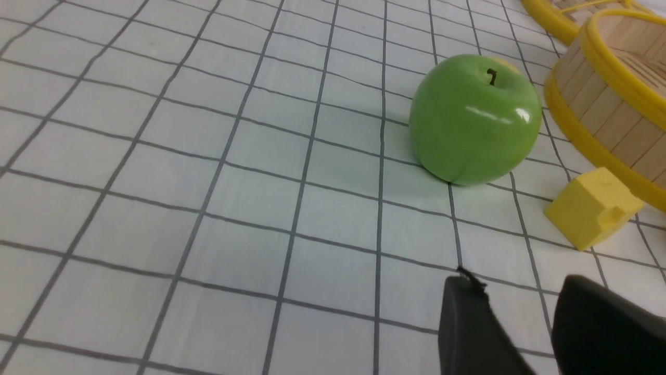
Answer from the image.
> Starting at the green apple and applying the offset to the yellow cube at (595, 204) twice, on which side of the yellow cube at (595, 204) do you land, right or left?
right
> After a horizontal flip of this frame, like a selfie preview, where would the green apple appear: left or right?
left
